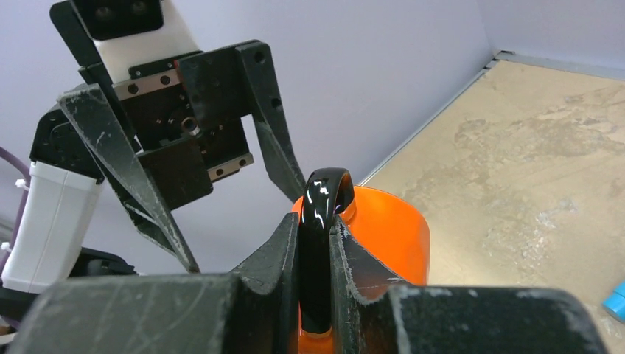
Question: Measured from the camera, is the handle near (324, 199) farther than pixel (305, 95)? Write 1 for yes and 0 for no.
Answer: 0

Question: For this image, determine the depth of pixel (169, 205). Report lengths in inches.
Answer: 9.3

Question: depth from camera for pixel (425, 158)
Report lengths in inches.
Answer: 28.1

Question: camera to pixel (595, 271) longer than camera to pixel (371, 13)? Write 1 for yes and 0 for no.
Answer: 0

